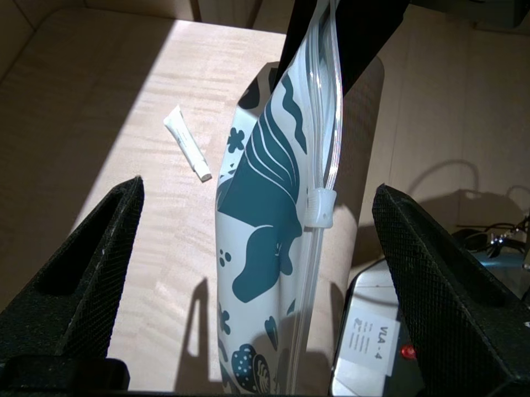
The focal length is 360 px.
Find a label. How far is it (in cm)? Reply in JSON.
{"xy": [370, 334], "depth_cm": 70.1}
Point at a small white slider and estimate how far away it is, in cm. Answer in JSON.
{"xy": [174, 123], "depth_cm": 31.0}
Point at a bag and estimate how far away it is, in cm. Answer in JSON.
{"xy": [294, 183], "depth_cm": 13.0}
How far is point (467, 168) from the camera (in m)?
1.080
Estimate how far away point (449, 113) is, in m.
1.156
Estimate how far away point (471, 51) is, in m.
1.246
